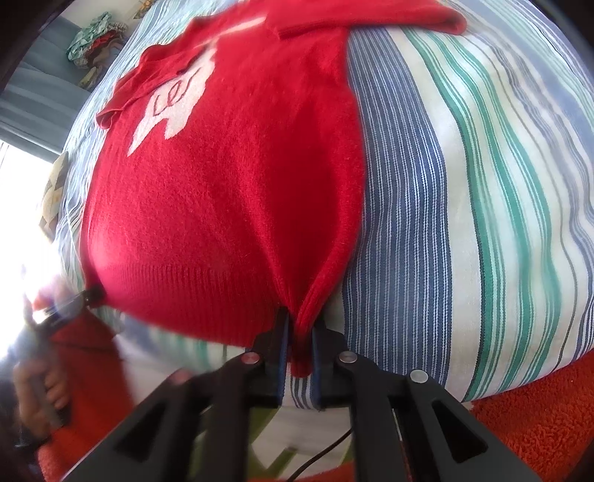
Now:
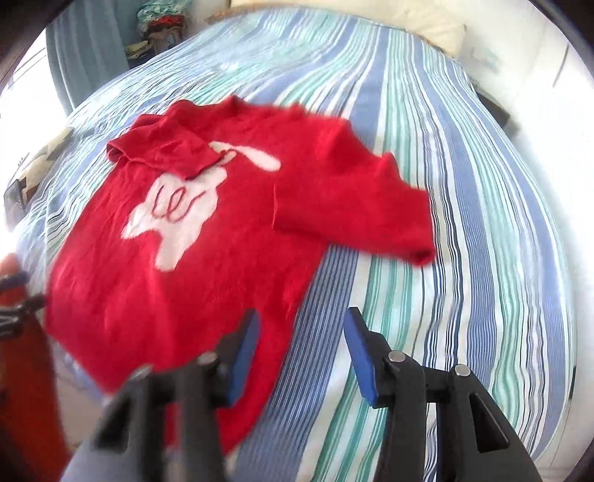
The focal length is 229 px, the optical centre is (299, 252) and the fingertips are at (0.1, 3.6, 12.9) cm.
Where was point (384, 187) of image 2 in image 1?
out of view
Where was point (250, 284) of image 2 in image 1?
[275, 77]
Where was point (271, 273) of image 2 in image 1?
[296, 59]
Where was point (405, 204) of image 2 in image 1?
out of view
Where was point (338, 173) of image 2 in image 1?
out of view
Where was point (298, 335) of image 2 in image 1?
[363, 98]
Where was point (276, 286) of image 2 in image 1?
[307, 63]
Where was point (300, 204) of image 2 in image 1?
[298, 17]
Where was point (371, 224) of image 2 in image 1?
[382, 5]
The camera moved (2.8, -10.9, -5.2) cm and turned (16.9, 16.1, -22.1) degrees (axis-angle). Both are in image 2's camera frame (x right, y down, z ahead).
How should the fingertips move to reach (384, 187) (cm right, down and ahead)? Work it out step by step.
Match in image 1: out of view, so can't triangulate
Estimated depth ≈ 24.0 cm
Right of the camera ≈ 9.7 cm
Down from the camera ≈ -7.5 cm
Offset = (right, down, depth) - fingertips = (9.7, -7.5, 24.0) - (0.1, 3.6, 12.9) = (9.6, -11.1, 11.1) cm
If I closed now, would that point be between the fingertips? no
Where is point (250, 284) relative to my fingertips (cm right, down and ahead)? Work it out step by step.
Match in image 1: (275, 77)
Lens distortion: too large to triangulate
Estimated depth ≈ 19.7 cm
Right of the camera = (x - centre x) × depth / focal length = (250 - 299) × 19.7 / 229 = -4.2 cm
Down from the camera = (y - centre y) × depth / focal length = (284 - 252) × 19.7 / 229 = 2.8 cm
Offset = (right, down, depth) - fingertips = (-4.2, 2.8, 19.7) - (0.1, 3.6, 12.9) = (-4.3, -0.8, 6.8) cm
If I closed now, would that point be between the fingertips? no
